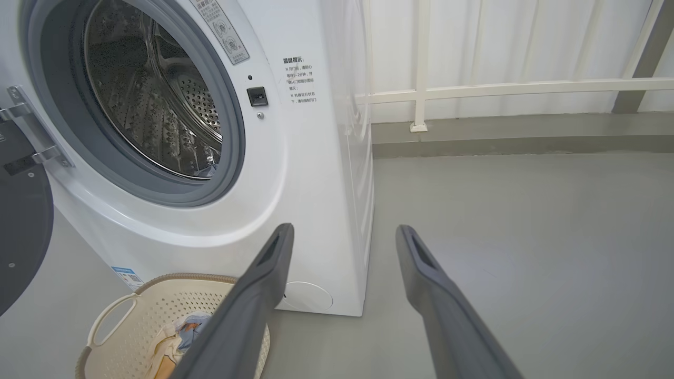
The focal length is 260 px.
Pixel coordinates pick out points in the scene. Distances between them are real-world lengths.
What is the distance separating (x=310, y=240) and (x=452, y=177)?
719 millimetres

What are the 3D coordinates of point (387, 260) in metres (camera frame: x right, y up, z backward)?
(0.132, -0.185, -0.660)

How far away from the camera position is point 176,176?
491mm

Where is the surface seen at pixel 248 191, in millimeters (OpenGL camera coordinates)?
(-133, -6, -398)

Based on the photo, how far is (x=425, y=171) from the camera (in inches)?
39.48

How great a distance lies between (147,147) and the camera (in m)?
0.582

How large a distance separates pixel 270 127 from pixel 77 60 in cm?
32.9

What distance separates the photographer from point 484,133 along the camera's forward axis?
1050mm

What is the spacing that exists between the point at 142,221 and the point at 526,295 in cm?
78.2

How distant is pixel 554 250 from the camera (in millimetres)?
614

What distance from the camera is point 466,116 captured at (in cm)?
121.7

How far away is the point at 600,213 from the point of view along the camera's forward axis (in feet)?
2.265

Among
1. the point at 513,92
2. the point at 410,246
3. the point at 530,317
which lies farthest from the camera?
the point at 513,92

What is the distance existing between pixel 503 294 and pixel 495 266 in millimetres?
76

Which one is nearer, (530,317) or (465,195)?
(530,317)

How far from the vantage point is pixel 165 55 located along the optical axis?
0.618 m

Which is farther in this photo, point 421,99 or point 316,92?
point 421,99

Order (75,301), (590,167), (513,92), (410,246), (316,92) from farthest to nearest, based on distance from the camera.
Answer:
1. (513,92)
2. (590,167)
3. (75,301)
4. (316,92)
5. (410,246)

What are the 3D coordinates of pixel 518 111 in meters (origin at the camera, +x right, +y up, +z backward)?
(0.827, 0.345, -1.156)

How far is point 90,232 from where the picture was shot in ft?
1.674

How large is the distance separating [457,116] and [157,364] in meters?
1.359

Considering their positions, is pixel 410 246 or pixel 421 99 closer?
pixel 410 246

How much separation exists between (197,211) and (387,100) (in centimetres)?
87.3
